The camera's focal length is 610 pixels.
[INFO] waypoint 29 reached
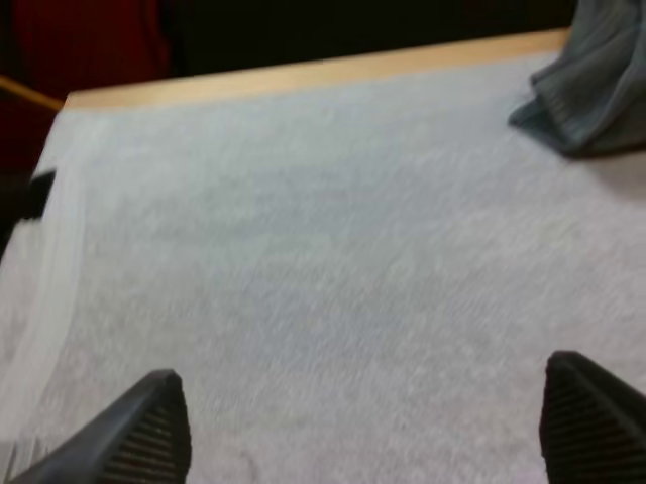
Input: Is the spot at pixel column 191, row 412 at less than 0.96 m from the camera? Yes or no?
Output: yes
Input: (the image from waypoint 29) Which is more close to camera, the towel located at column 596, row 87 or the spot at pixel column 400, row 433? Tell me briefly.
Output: The spot at pixel column 400, row 433 is in front.
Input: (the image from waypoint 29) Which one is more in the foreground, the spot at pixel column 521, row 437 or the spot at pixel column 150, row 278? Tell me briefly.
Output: the spot at pixel column 521, row 437
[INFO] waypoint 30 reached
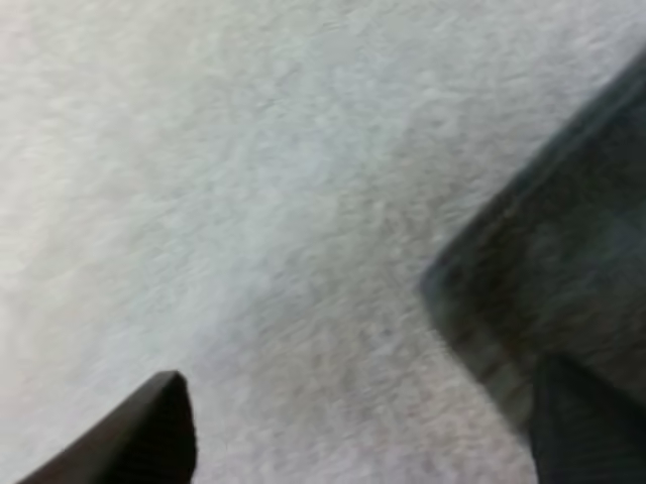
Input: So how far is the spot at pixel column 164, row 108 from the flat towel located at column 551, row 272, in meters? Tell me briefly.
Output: approx 0.158 m
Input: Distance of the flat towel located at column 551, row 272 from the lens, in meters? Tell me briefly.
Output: The depth is 0.172 m.
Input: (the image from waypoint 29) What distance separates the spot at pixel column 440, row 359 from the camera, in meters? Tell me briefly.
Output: I'd say 0.402 m.
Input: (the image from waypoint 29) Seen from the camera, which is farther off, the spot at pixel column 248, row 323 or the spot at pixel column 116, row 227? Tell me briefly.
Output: The spot at pixel column 116, row 227 is further.
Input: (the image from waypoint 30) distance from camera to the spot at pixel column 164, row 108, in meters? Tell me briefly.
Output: Roughly 0.241 m.
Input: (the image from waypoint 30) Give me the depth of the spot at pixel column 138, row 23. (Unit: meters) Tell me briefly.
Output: I'd estimate 0.246 m.
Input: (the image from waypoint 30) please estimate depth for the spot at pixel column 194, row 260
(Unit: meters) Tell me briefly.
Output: About 0.237 m from the camera.
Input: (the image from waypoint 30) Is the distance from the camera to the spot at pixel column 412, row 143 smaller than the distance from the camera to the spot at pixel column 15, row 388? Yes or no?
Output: yes
